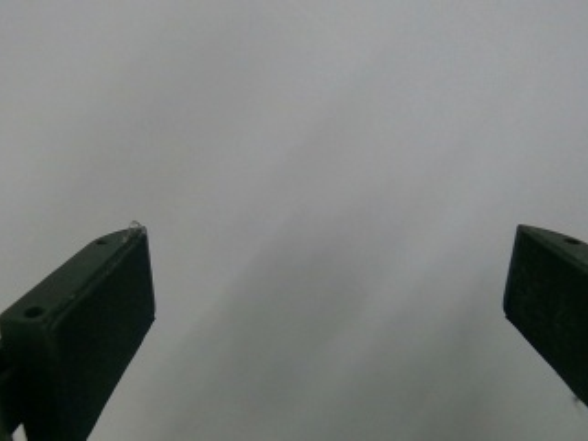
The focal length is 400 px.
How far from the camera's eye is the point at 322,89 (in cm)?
15.8

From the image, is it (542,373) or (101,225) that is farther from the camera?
(101,225)

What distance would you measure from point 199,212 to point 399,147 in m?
0.080

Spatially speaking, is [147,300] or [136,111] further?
[136,111]

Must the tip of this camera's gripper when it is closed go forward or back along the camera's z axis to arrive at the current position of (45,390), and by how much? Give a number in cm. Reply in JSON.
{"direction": "back", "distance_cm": 5.5}

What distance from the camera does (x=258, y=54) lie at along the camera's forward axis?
164 mm

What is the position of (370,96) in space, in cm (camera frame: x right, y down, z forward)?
(2.9, -4.8, 15.5)

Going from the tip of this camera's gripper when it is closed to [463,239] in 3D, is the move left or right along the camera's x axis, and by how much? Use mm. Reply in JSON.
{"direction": "right", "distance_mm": 53}

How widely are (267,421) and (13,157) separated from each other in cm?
15.2

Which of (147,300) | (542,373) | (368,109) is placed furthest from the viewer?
(368,109)

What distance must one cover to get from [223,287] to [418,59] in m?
0.115

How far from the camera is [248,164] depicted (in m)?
0.156

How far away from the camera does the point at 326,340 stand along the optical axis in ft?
0.461

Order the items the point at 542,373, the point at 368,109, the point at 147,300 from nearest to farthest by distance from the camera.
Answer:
the point at 147,300 → the point at 542,373 → the point at 368,109

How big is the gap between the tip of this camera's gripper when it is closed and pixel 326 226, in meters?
0.034

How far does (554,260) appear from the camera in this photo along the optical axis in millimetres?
82

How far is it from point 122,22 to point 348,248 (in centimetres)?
14.1

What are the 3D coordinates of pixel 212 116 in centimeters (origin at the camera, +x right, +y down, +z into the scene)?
(-3.3, -4.2, 16.2)

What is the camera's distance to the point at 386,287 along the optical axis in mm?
141

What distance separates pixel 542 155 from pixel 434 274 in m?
0.059

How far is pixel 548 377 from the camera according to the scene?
0.130 meters

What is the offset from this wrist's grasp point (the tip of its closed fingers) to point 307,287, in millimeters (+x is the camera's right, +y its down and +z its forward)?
(-2, 17, 31)

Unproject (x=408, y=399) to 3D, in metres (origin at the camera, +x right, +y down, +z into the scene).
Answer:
(0.039, 0.060, 0.134)

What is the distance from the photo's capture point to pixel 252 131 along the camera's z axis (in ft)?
0.520

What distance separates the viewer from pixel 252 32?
16.7 cm
